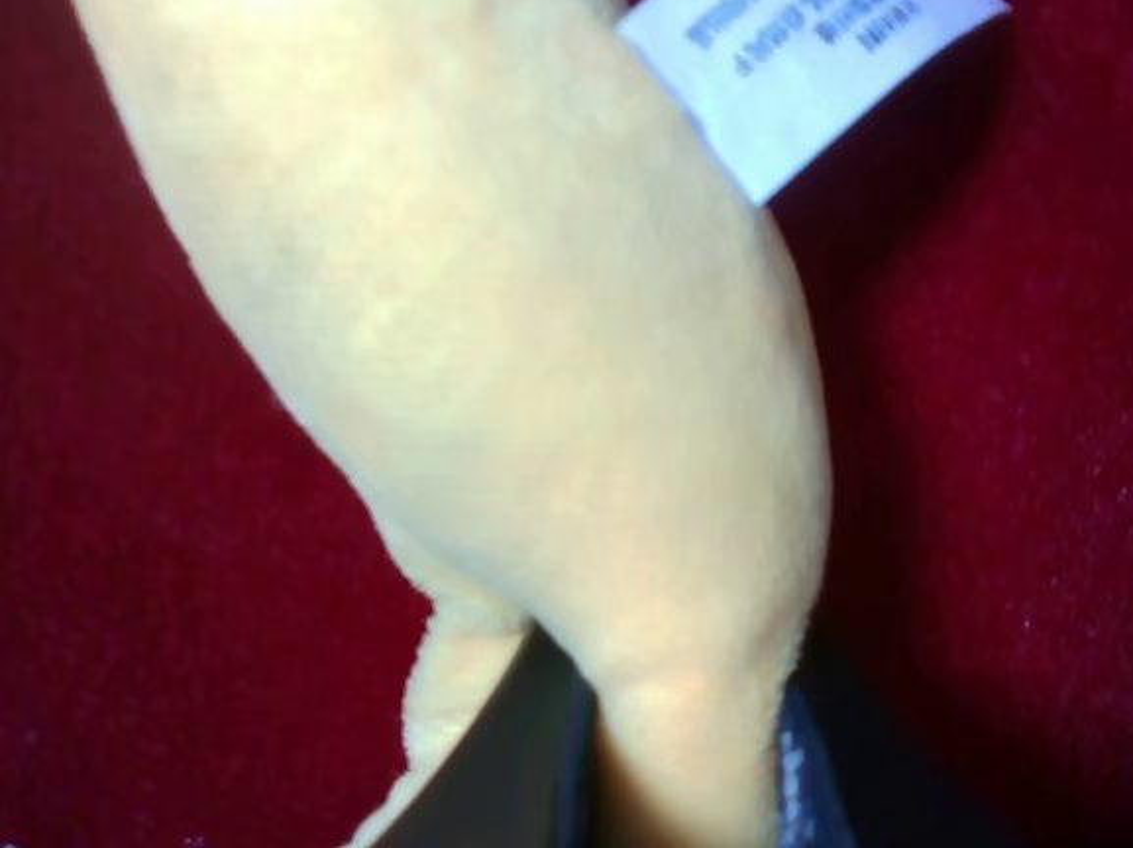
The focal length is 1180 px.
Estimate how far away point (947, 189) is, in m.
0.126
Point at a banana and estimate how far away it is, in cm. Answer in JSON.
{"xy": [491, 299], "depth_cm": 8.8}
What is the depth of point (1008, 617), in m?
0.129
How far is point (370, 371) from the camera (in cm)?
9.0
